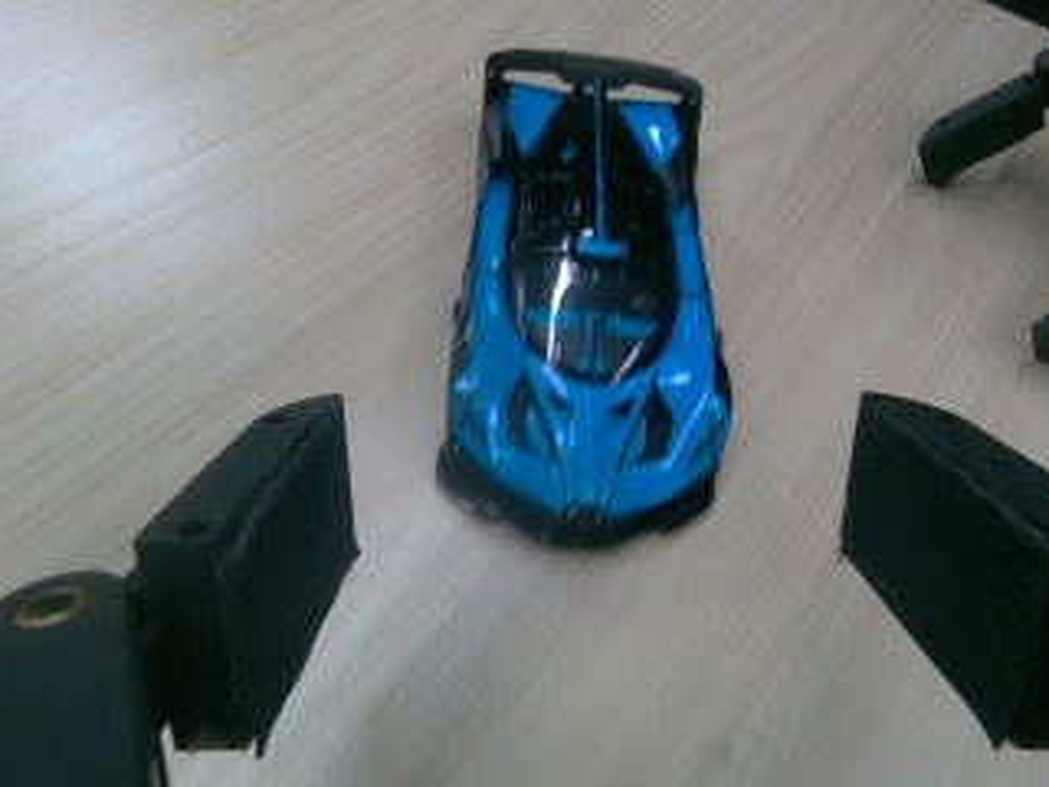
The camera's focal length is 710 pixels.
Input: Compared to 3 centimetres, is the toy race car near x=588, y=418 wider? Answer yes or no.
Output: yes
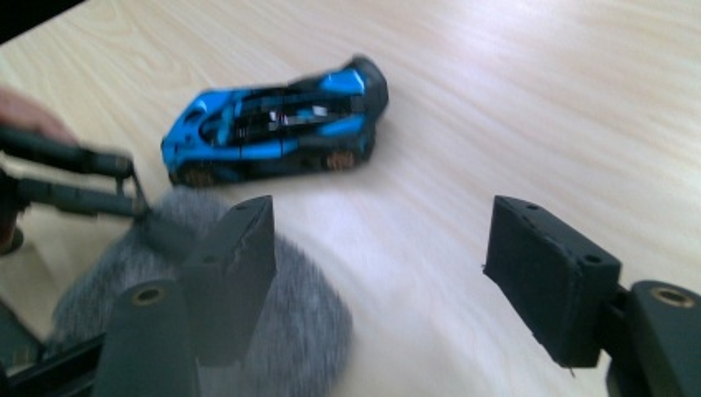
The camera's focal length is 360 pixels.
Input: Compared to 10 centimetres, is the car near x=257, y=133 wider? Answer yes or no.
Output: no
